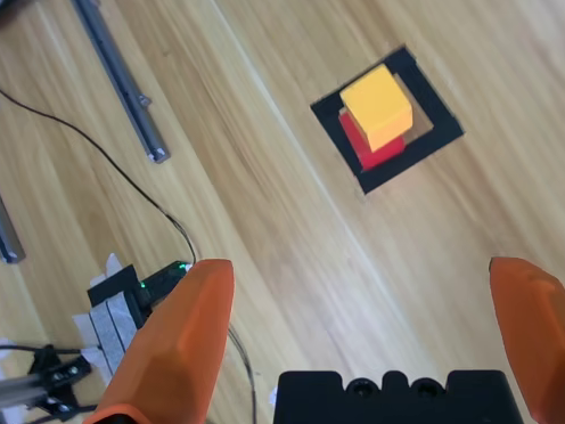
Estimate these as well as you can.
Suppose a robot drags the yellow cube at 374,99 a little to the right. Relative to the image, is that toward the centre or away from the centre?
away from the centre

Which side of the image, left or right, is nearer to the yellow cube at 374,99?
right

